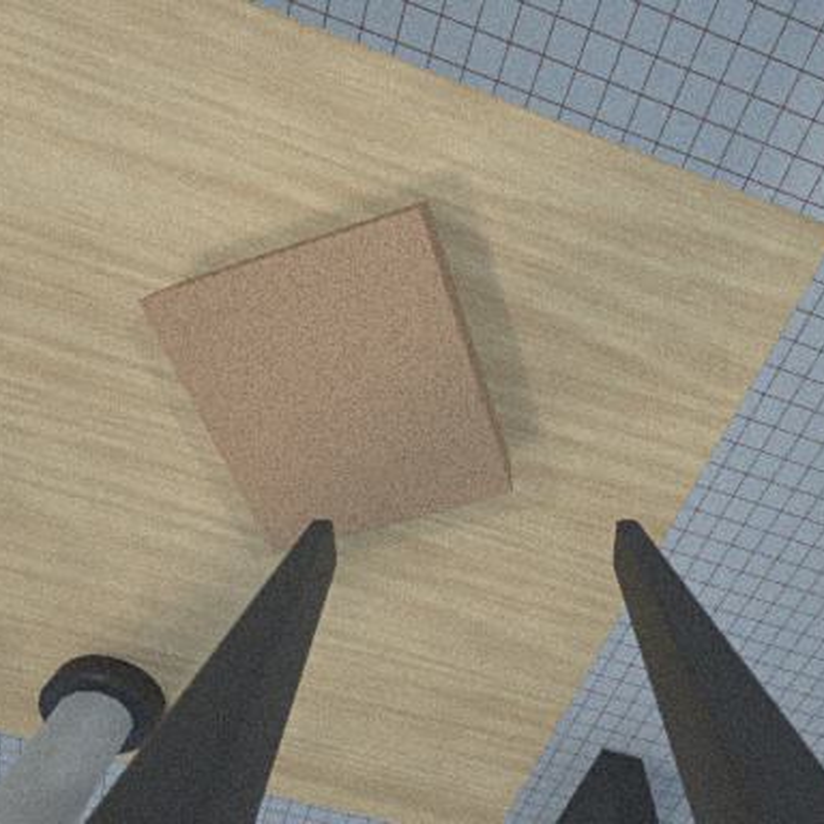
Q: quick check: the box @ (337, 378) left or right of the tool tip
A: Left
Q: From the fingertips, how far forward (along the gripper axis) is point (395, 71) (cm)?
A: 23.2 cm
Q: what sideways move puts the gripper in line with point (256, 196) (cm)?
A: 11.9 cm to the left
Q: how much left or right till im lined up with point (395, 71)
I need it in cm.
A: 4.0 cm to the left
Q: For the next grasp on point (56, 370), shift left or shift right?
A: Left
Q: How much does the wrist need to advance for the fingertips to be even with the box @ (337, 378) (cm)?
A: 18.8 cm
